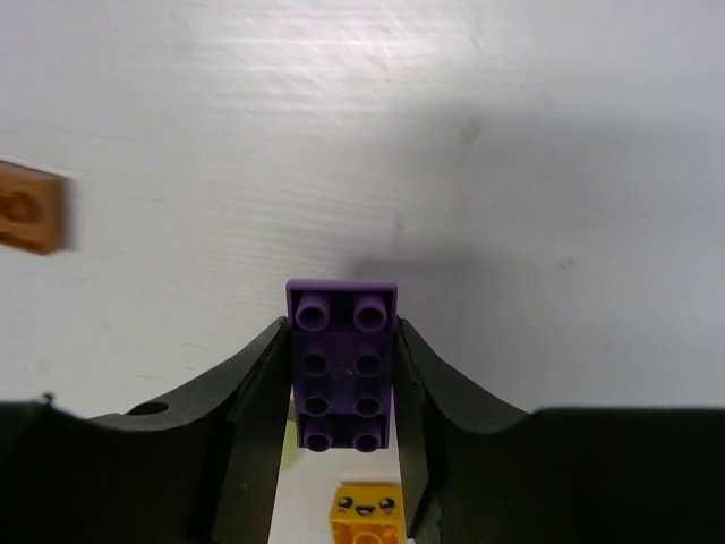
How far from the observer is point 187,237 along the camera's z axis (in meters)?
0.182

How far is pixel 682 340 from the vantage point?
0.170 metres

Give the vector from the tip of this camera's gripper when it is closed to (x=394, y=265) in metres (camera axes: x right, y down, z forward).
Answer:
(0.019, -0.022, 0.025)

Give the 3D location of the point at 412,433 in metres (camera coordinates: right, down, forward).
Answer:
(0.010, 0.031, 0.089)

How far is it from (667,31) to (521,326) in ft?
0.358

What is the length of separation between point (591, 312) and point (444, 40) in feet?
0.372

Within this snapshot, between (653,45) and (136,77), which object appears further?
(136,77)

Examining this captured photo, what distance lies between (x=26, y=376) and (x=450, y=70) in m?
0.242

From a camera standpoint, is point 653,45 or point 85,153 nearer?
point 653,45

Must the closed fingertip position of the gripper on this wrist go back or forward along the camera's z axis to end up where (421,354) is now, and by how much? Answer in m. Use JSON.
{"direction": "back", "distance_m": 0.039}

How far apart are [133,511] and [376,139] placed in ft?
0.448

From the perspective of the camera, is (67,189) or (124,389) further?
(124,389)

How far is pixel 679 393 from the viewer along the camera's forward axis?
17.8 cm

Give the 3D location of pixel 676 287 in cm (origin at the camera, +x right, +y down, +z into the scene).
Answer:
(11.7, 0.3, 16.4)

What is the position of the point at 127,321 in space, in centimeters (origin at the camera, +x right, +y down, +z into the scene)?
(-10.7, 1.9, 20.0)

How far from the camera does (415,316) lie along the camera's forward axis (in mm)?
181

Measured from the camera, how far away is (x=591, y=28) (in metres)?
0.139

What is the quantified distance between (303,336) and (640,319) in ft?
0.428

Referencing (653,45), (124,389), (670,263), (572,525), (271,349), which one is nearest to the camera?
(572,525)

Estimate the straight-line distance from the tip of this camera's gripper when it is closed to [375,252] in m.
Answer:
0.038

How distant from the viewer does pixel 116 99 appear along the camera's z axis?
0.166m

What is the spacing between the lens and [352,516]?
194 millimetres

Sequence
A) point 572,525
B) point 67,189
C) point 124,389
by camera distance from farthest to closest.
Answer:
1. point 124,389
2. point 67,189
3. point 572,525

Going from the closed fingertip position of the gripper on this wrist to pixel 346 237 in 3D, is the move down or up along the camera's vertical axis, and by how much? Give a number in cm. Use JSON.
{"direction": "up", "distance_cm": 3.3}

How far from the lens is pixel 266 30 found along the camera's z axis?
15.1cm

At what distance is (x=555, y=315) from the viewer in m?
0.173
